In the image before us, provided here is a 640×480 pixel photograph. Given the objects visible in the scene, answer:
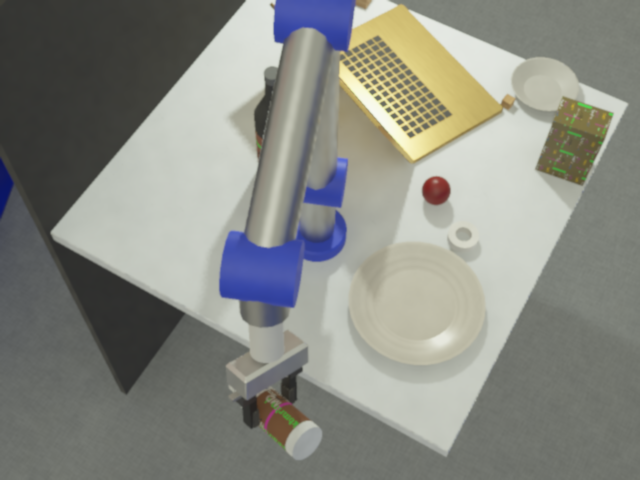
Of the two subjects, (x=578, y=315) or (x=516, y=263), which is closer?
(x=516, y=263)

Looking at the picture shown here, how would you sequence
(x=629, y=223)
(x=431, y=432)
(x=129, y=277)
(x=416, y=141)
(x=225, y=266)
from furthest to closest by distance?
1. (x=629, y=223)
2. (x=416, y=141)
3. (x=129, y=277)
4. (x=431, y=432)
5. (x=225, y=266)

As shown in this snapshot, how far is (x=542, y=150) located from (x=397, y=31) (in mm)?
447

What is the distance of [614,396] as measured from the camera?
8.256ft

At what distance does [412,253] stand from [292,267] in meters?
0.642

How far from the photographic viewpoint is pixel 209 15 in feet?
6.307

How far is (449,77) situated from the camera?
1931 mm

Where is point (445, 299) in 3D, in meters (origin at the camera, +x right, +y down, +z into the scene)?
(0.233, 0.110, 1.679)

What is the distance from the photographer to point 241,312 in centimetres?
117.6

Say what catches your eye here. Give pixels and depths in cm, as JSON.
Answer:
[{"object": "plate", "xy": [417, 303], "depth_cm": 167.4}]

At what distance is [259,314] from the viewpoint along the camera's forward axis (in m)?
1.154

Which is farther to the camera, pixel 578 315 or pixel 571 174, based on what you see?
pixel 578 315

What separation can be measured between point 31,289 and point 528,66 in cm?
156.7

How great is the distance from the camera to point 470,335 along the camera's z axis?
1630 millimetres

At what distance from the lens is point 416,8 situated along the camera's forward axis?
10.595 feet

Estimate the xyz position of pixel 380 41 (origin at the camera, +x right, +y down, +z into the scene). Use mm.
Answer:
(132, -434, 1979)

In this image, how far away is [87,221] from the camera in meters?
1.758

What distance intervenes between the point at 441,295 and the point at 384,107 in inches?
17.37
